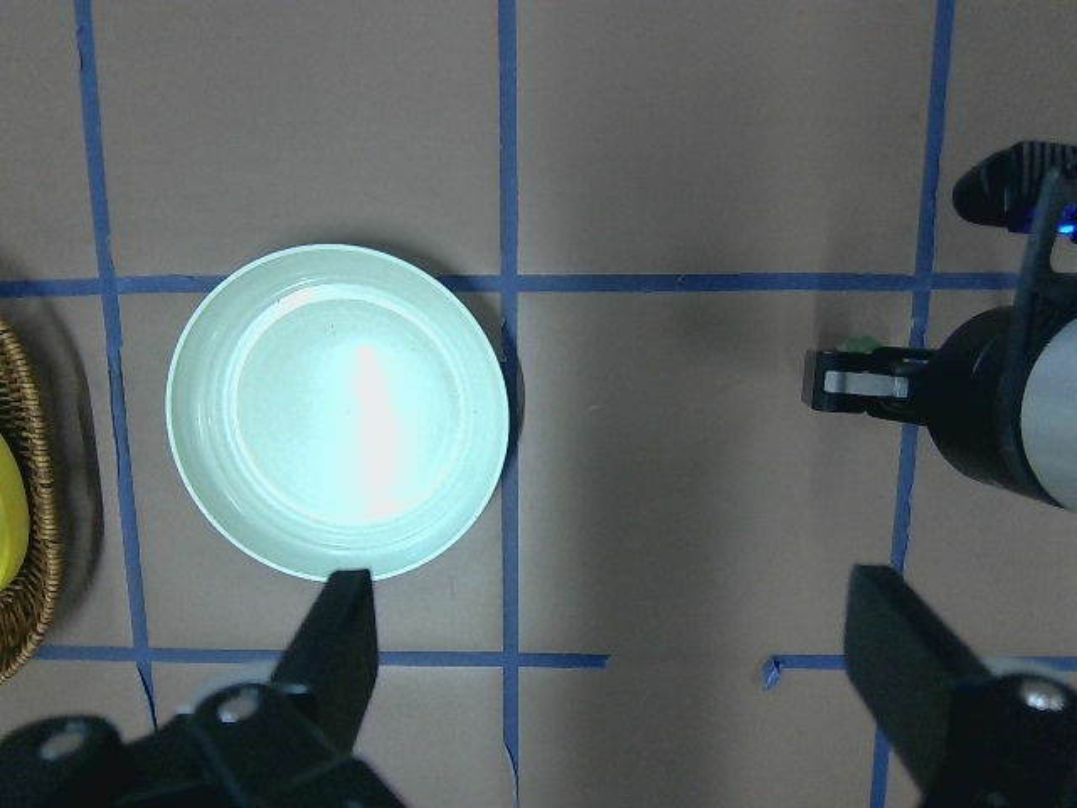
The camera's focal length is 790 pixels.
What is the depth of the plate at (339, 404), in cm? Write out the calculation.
Real size ≈ 19.7 cm
Edge pixels: (167, 412), (507, 412)
Size in pixels = 507 − 167 = 340 px
Depth = focal length × real size ÷ size in pixels = 790 × 19.7 ÷ 340 = 45.8 cm
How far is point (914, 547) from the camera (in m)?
0.483
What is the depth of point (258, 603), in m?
0.499
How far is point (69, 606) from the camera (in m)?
0.504
